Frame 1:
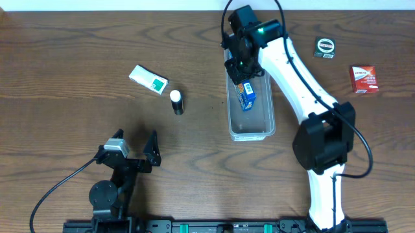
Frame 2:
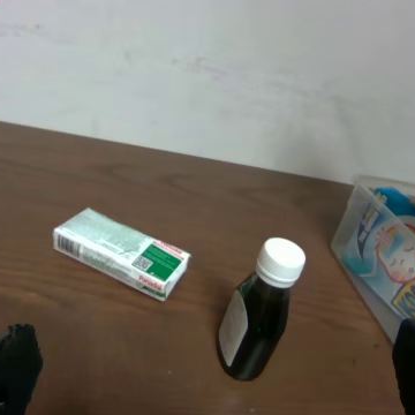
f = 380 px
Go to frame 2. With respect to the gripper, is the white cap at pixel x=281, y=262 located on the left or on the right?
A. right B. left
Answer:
A
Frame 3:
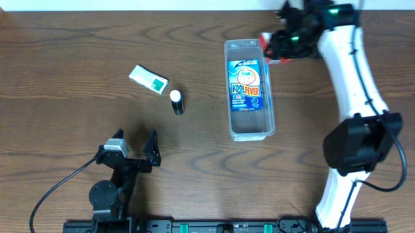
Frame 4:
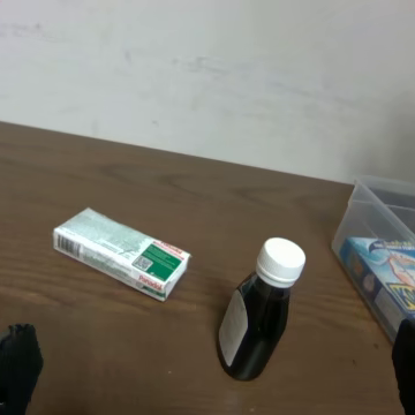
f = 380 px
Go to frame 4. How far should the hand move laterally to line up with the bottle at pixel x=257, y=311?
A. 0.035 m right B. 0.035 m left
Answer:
A
